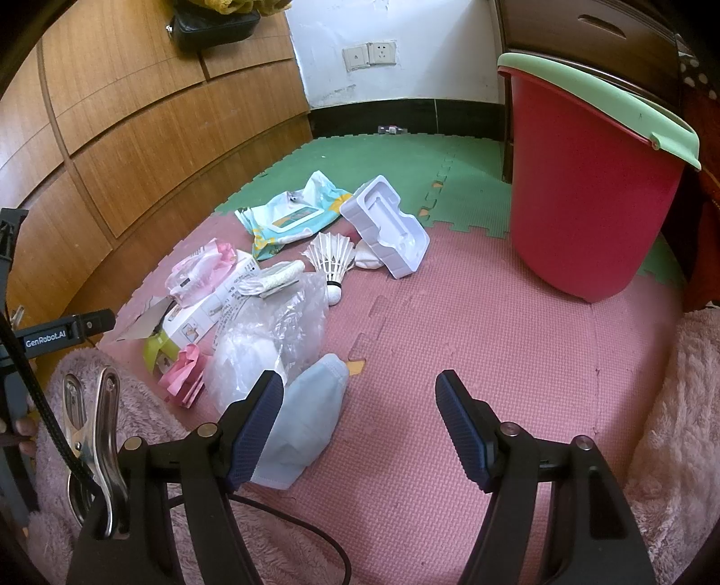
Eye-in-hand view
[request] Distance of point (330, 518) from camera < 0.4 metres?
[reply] yes
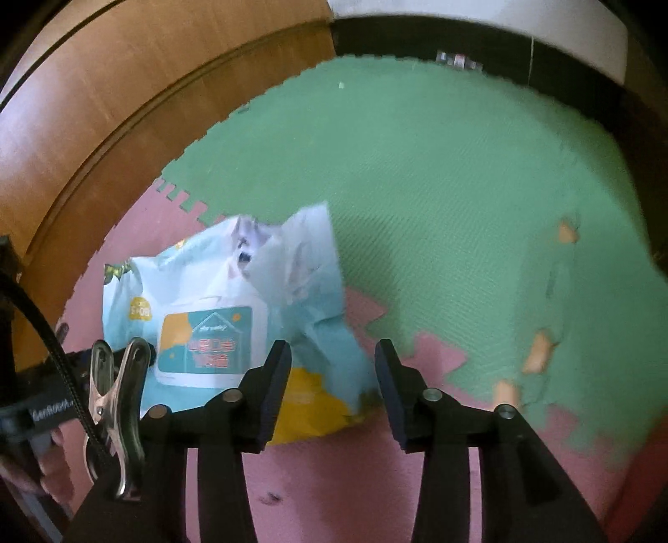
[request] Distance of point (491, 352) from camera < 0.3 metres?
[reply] yes
